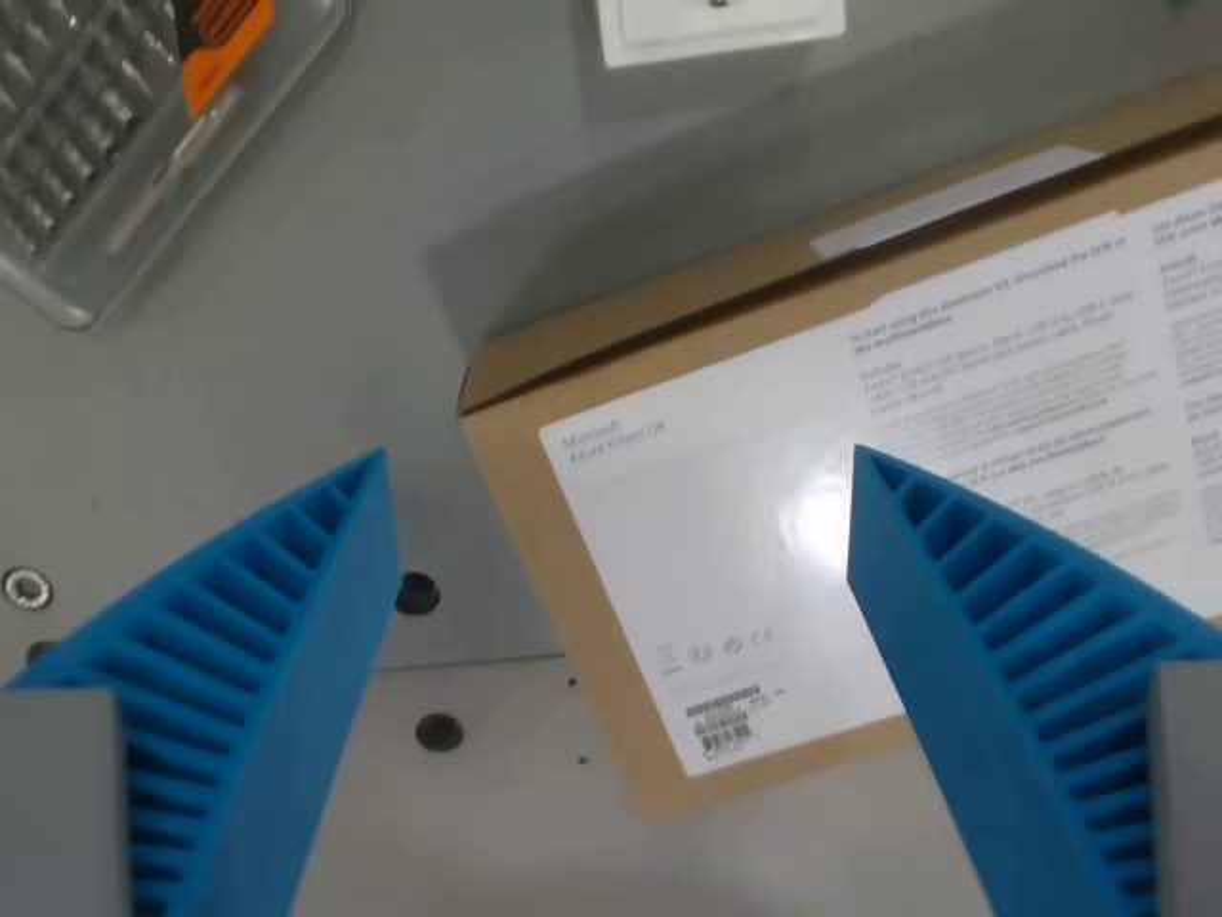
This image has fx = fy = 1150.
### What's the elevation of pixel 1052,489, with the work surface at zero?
6.3 centimeters

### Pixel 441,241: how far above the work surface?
0.0 centimeters

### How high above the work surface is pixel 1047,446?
6.2 centimeters

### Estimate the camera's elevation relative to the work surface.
35.5 centimeters

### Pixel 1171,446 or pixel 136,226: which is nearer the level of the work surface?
pixel 136,226

